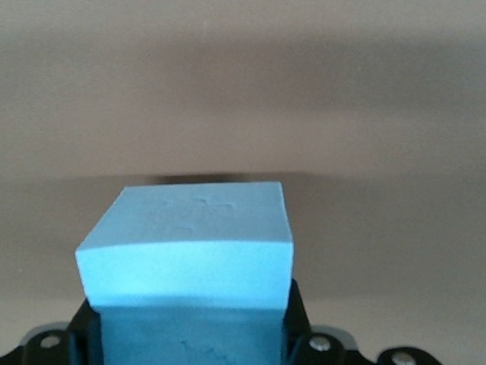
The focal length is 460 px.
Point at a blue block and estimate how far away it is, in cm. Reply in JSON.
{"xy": [186, 264], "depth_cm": 12.7}
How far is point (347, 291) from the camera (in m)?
0.22
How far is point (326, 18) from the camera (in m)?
0.18
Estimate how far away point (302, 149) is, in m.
0.20
